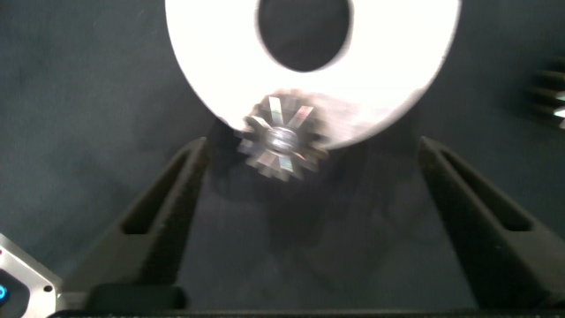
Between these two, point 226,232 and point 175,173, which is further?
point 226,232

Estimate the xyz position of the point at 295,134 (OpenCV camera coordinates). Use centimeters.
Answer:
(0.4, -1.1, 12.7)

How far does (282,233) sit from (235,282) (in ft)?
0.200

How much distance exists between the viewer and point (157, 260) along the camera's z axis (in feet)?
0.250

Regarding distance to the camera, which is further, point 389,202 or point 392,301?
point 392,301

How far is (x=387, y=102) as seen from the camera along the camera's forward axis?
0.151 m

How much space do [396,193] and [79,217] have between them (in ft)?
0.744

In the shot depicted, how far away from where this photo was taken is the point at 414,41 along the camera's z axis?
13.8 centimetres

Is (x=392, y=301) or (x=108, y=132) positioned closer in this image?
(x=108, y=132)

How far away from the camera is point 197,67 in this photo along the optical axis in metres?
0.151

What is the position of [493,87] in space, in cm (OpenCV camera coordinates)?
(10.9, -3.8, 15.0)

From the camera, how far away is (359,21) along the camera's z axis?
0.448 ft

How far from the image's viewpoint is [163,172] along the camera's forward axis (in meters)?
0.099

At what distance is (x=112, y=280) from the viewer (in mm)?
65

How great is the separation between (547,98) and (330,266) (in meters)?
0.162

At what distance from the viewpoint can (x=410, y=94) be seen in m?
0.148

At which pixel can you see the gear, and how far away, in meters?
[282,140], 0.126 meters

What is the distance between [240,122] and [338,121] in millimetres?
54

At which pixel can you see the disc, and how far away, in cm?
(387, 79), 14.6 cm
